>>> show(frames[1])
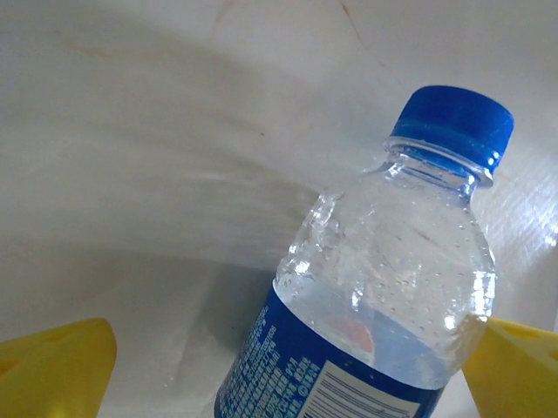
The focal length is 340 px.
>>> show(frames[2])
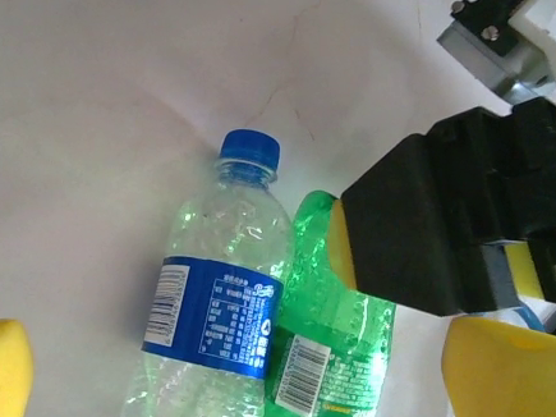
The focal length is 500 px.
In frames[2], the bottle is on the left.
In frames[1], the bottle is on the right.
